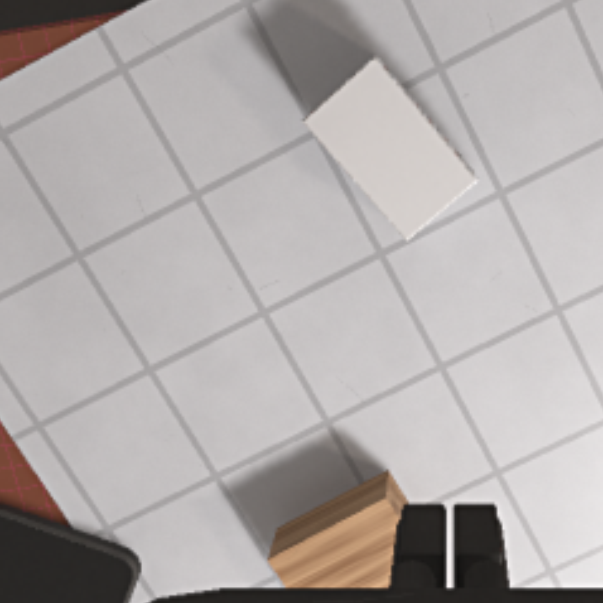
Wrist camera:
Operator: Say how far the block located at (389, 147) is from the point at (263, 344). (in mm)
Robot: Approximately 108 mm
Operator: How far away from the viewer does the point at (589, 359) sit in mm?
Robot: Approximately 386 mm
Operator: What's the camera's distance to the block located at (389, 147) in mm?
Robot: Approximately 343 mm
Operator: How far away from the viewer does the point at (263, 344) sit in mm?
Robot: Approximately 403 mm
